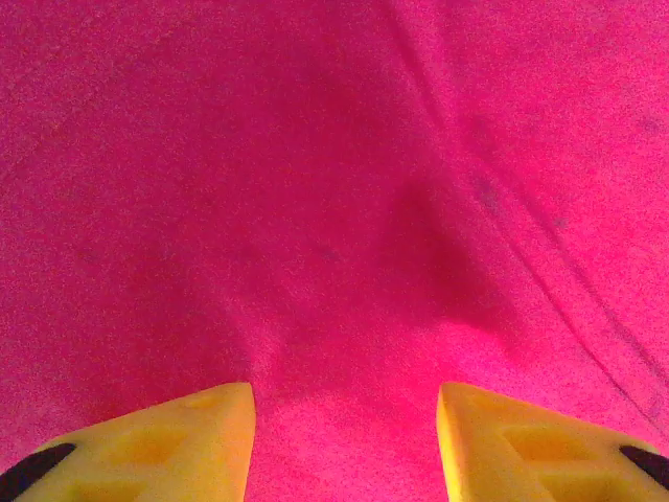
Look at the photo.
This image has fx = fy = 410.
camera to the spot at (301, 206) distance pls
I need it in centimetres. 8.8 centimetres
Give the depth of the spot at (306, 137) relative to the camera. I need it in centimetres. 8.4 centimetres
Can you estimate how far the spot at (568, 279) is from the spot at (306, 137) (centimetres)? 8.5 centimetres
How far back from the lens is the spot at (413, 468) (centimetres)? 12.4 centimetres
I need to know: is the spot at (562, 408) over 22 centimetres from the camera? no
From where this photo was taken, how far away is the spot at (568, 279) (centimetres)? 11.7 centimetres
